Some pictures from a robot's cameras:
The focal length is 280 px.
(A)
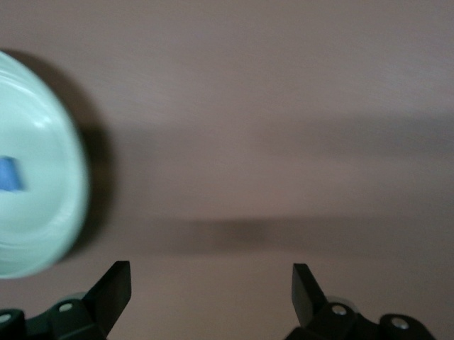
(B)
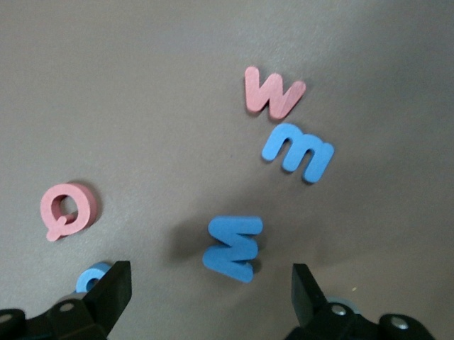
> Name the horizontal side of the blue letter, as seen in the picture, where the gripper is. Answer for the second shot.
Left.
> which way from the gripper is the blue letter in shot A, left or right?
Left.
